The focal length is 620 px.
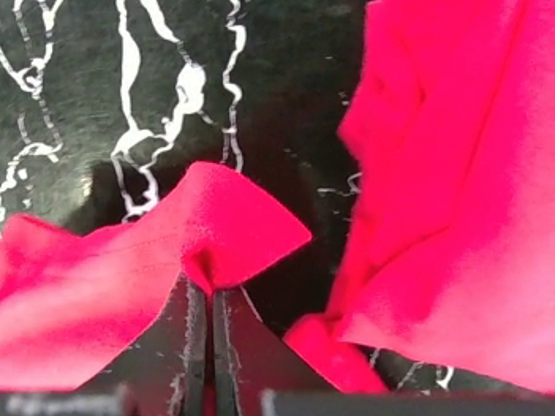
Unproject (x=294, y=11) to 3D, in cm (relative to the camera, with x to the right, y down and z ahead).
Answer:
(0.6, -7.8, 24.9)

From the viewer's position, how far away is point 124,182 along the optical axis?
0.895 ft

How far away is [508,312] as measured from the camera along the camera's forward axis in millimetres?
178

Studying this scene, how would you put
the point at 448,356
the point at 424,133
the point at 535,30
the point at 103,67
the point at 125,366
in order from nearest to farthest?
the point at 125,366, the point at 535,30, the point at 424,133, the point at 448,356, the point at 103,67

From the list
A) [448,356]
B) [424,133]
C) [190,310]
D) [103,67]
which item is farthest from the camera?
[103,67]

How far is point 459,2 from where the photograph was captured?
15.8cm

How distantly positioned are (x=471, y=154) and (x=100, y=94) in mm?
165

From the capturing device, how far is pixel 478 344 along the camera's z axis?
19.7 centimetres

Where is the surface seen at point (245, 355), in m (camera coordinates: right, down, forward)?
(-0.005, 0.022, 0.094)

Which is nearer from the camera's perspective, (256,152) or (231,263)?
(231,263)

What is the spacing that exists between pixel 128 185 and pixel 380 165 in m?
0.122

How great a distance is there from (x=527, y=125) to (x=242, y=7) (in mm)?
139

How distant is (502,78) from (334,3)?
0.113m

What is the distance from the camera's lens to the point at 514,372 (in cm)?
22.2

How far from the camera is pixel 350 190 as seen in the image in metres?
0.266

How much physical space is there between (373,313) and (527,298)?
50 millimetres

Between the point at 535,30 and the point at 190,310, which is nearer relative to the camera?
the point at 190,310

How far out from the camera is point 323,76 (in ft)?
0.834

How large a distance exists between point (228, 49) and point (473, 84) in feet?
0.405

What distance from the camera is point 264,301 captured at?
0.282 m

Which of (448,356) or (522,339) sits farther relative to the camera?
(448,356)

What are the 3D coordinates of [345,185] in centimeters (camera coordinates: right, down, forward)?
(2.8, -0.9, 26.5)

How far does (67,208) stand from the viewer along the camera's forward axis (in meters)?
0.278
